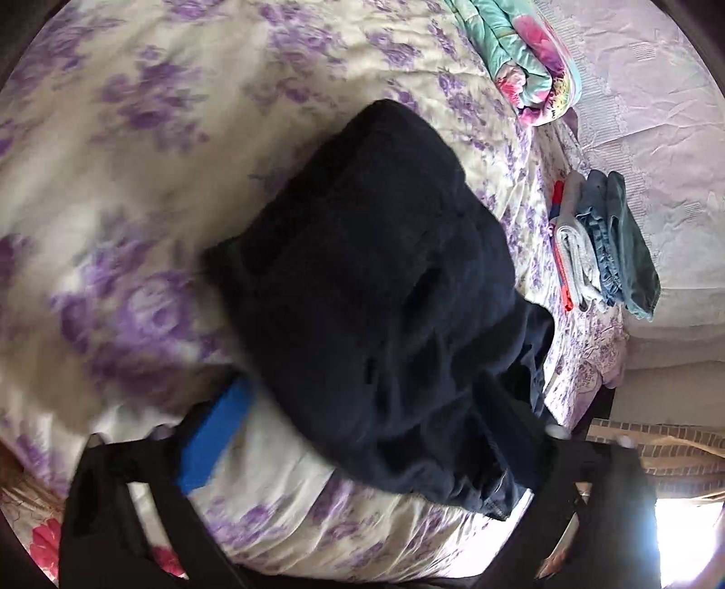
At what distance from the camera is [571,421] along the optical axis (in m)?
0.74

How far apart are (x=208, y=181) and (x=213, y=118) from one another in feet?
0.09

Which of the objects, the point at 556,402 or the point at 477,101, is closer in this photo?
the point at 477,101

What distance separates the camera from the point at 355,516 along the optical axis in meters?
0.15

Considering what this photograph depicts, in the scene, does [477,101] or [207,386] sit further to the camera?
[477,101]

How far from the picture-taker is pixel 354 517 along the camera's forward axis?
15.0cm

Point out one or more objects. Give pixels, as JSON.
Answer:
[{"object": "pants", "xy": [384, 295]}]

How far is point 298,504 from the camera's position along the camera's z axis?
0.406 ft

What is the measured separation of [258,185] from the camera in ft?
0.32

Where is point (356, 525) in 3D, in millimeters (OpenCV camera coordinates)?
(-2, 168, 151)

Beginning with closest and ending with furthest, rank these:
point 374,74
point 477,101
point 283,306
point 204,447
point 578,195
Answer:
point 204,447
point 283,306
point 374,74
point 477,101
point 578,195

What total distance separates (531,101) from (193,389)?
0.48 m

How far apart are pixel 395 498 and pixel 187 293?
0.20m

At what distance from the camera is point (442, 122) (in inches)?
6.77

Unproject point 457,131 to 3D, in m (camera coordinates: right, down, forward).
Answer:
(0.078, -0.131, 0.184)

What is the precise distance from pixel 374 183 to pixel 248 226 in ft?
0.16

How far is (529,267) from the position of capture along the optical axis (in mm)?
308

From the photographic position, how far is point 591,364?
2.395ft
